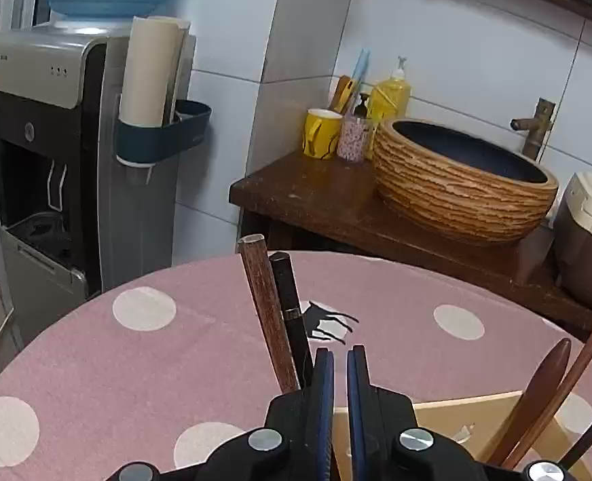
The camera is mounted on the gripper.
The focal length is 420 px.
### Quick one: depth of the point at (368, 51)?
Depth: 37.8 inches.

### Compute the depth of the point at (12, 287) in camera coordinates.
I'd estimate 32.4 inches.

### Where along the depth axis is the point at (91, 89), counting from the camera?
About 21.5 inches from the camera.

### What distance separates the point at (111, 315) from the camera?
Maybe 15.9 inches.

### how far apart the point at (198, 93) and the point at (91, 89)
It comes to 10.6 inches.

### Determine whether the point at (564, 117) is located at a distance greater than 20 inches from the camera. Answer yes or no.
Yes.

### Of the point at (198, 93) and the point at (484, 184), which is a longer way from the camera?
The point at (198, 93) is the more distant one.

